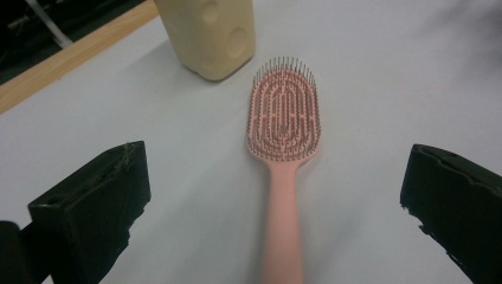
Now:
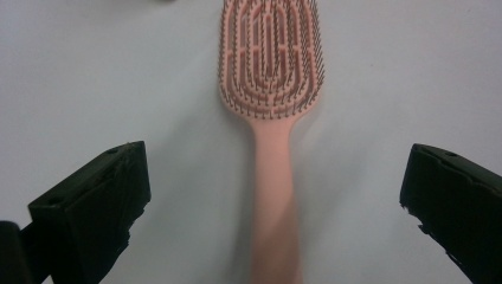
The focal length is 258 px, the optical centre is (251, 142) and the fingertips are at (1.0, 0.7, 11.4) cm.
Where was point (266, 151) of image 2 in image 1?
[278, 182]
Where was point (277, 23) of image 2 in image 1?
[289, 99]
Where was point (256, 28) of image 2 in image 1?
[274, 103]
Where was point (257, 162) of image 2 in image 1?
[271, 190]
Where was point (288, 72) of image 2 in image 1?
[296, 131]
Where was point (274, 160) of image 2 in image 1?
[283, 188]
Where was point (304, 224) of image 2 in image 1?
[310, 255]
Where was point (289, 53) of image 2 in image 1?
[297, 119]
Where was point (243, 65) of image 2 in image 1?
[264, 126]
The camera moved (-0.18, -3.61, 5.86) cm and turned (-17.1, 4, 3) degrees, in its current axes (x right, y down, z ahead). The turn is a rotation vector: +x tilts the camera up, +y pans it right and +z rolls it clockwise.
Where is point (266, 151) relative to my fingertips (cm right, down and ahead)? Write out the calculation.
Match in image 1: (278, 182)
Lens distortion: small
Corrected for the turn = (278, 182) rotated by (17.1, -4, -3) degrees = (260, 103)
Parallax in y = 103 - 151 = -48 px
Pixels from centre = 103 - 142 = -39 px
Depth = (focal length * move down - pixels from centre * move ahead) / parallax = (258 * (-3.61) - (-39) * 5.86) / (-48) = (-931.38 - (-228.54)) / (-48) = -702.84 / (-48) = 14.6 cm
Right of the camera = (x - centre x) * depth / focal length = (266 - 251) * 14.6 / 258 = 0.8 cm
Down from the camera = (y - centre y) * depth / focal length = (151 - 142) * 14.6 / 258 = 0.5 cm
Offset = (right, down, depth) - fingertips = (0.8, 0.5, 14.6) - (1.0, 0.7, 11.4) = (-0.2, -0.2, 3.2) cm
Between the fingers? no
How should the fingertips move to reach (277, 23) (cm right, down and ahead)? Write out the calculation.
Match in image 1: (289, 99)
Lens distortion: small, but there's too little parallax to triangulate reliably
Depth ~ 18.6 cm
Right of the camera = (x - centre x) * depth / focal length = (277 - 251) * 18.6 / 258 = 1.9 cm
Down from the camera = (y - centre y) * depth / focal length = (23 - 142) * 18.6 / 258 = -8.6 cm
Offset = (right, down, depth) - fingertips = (1.9, -8.6, 18.6) - (1.0, 0.7, 11.4) = (0.9, -9.3, 7.2) cm
Between the fingers? no
